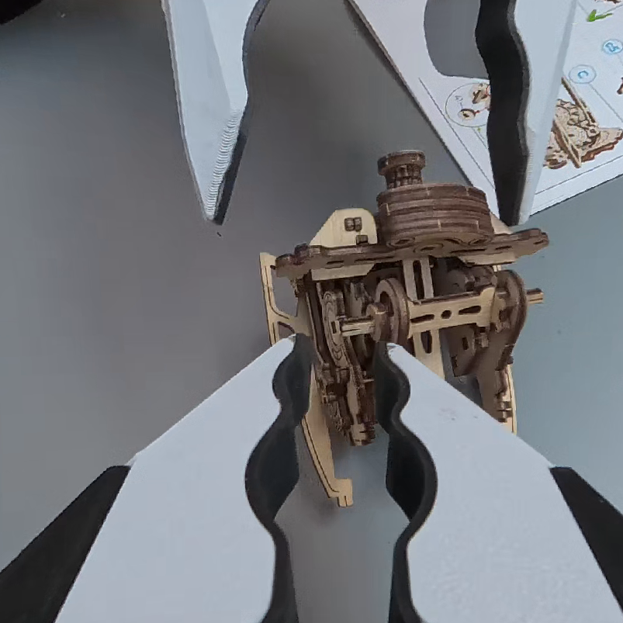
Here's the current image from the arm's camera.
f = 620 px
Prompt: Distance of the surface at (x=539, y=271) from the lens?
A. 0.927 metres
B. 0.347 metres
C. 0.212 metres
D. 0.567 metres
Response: C.

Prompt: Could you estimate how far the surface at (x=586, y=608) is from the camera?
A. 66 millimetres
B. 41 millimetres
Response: A.

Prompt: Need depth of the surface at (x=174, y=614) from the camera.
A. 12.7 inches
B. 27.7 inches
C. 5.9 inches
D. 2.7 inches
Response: D.

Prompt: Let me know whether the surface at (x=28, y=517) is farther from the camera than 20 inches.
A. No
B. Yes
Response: A.

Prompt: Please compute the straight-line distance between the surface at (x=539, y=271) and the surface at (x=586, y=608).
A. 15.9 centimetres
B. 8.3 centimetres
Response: A.

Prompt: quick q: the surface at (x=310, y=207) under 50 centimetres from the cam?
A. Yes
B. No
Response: A.

